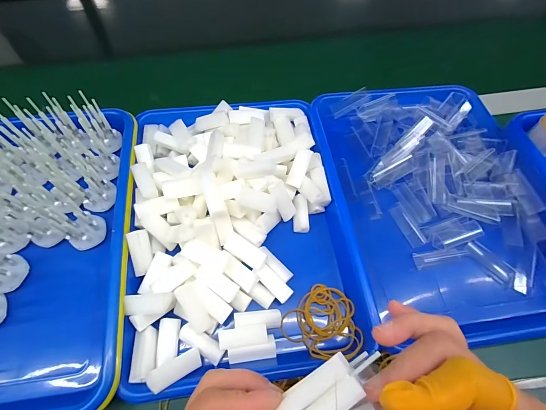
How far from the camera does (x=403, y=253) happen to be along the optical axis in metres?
0.349

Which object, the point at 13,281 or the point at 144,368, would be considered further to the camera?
the point at 13,281

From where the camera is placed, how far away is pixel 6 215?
308 mm

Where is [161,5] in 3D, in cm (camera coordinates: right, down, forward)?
(-57.9, -102.7, 154.8)

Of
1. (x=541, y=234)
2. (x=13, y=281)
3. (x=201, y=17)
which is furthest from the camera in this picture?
(x=201, y=17)

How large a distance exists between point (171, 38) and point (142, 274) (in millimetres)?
1724

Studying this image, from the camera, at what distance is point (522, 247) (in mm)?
347

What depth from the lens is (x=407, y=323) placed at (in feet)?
0.573

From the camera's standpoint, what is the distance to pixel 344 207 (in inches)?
13.42

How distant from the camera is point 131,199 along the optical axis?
32.5 centimetres

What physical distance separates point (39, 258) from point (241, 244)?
0.216 meters

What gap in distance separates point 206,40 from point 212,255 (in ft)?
5.738

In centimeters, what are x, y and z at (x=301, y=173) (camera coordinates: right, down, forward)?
(3.3, -3.6, 35.2)

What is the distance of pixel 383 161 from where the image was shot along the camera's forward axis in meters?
0.386

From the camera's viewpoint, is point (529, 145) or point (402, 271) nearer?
point (402, 271)

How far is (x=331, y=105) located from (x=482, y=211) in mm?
230

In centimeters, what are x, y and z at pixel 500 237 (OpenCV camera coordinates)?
(25.9, 3.7, 35.2)

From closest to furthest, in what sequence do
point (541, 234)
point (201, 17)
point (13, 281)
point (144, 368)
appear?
point (144, 368) → point (13, 281) → point (541, 234) → point (201, 17)

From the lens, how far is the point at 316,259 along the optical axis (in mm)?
354

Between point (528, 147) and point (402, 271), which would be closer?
point (402, 271)

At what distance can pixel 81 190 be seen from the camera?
1.064 feet

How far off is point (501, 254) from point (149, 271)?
386mm

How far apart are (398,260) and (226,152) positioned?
9.10 inches
